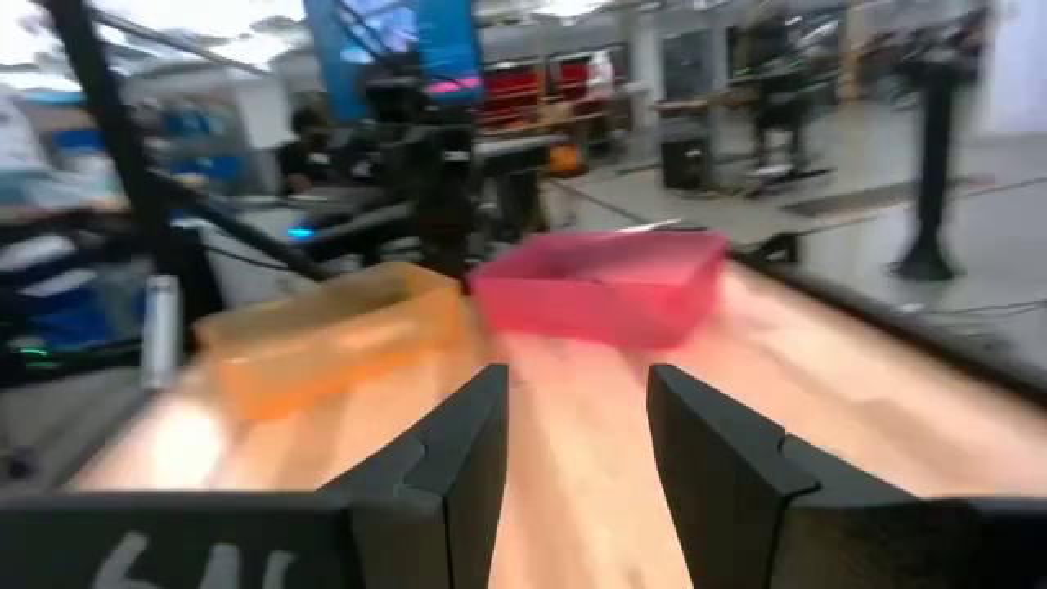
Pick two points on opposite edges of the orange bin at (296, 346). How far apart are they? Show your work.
True span ≈ 25.7 cm
Edge pixels: (213, 376), (460, 300)
Span in pixels = √((460 − 213)² + (376 − 300)²) = 258 px
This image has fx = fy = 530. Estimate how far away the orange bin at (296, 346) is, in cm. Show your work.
Distance from the camera = focal length × true span / span in pixels = 530 × 25.7 / 258 = 52.8 cm
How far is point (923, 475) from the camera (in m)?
0.32
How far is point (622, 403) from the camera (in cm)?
44.7
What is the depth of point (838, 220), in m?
3.17
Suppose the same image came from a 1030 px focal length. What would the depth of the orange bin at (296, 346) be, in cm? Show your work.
Distance from the camera = focal length × true span / span in pixels = 1030 × 25.7 / 258 = 102.6 cm
